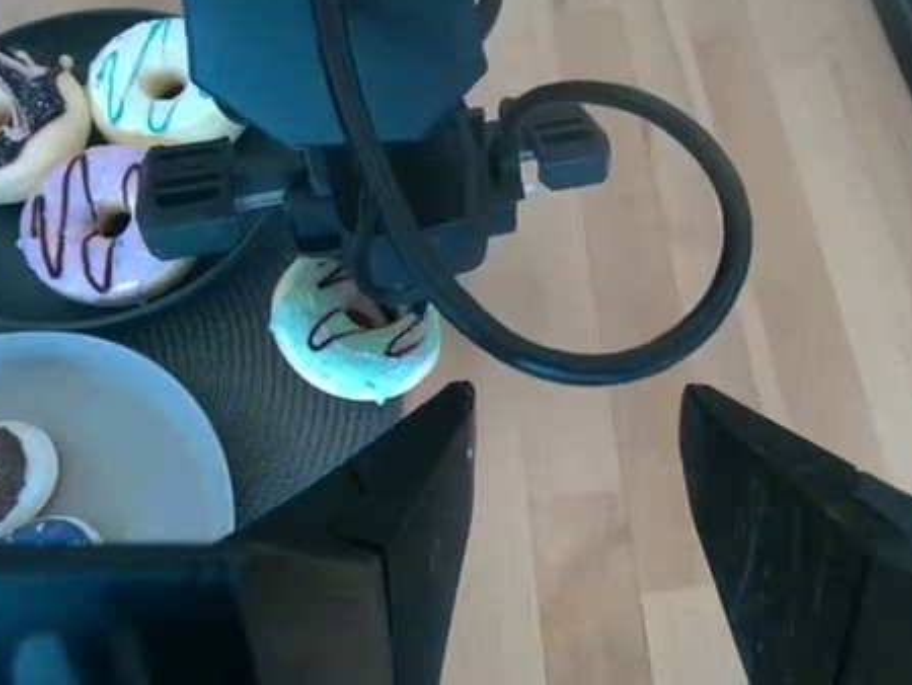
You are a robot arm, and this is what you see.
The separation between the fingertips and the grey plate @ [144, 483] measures 26.8 cm.
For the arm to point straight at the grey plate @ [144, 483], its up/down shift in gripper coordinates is 12.0 cm down.
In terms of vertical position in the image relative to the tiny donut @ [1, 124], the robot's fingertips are further down.
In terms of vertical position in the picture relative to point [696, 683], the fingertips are further up.
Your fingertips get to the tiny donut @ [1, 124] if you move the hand 27.1 cm to the left, 3.2 cm up and 24.2 cm forward.
